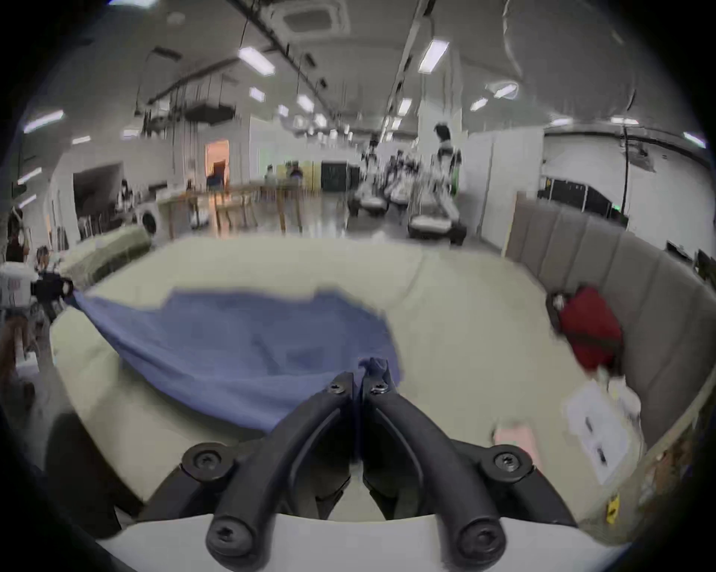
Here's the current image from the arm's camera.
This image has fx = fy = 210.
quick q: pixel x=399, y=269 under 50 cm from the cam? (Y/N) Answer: N
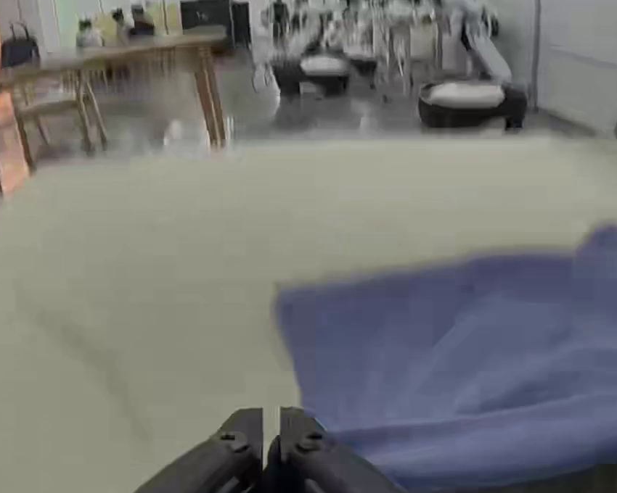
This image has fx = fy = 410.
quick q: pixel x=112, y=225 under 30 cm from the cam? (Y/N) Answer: N
